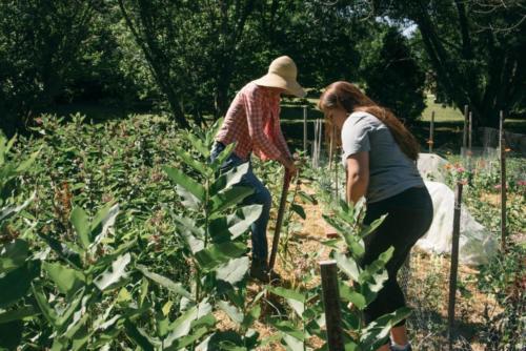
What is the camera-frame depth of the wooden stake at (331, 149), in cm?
354.3
